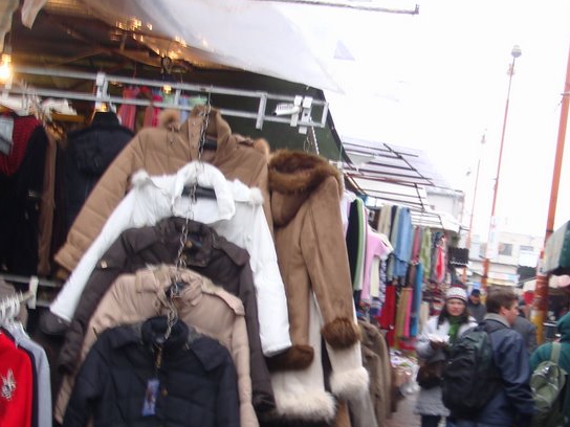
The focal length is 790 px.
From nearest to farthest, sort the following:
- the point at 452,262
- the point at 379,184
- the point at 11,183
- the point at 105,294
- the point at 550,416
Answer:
the point at 105,294 < the point at 11,183 < the point at 550,416 < the point at 379,184 < the point at 452,262

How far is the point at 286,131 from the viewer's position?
24.1 feet

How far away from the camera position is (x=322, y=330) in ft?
12.3

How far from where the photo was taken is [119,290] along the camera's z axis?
3.61 meters

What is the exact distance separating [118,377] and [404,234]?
25.1 feet

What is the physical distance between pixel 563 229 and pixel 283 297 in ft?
29.1

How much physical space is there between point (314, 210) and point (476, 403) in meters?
2.69

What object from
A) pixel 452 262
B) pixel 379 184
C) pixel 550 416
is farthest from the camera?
pixel 452 262

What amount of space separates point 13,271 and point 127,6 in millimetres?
1838

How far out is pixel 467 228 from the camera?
3789cm

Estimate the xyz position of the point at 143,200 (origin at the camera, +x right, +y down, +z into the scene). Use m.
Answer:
(-0.66, -0.06, 3.87)

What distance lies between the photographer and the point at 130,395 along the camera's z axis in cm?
345

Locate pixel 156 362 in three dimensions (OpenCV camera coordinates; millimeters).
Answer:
(-548, 645, 3453)

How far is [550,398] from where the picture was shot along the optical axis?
610 centimetres

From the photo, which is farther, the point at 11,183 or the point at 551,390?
the point at 551,390

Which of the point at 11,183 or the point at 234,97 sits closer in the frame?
the point at 11,183

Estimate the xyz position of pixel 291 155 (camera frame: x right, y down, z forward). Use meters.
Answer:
(0.04, -0.29, 4.02)

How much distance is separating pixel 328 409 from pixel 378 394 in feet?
12.0

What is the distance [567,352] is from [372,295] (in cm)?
235

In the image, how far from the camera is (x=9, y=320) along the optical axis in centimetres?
401

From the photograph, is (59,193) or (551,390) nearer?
(59,193)

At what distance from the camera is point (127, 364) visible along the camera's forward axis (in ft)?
11.4

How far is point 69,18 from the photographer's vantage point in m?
5.99
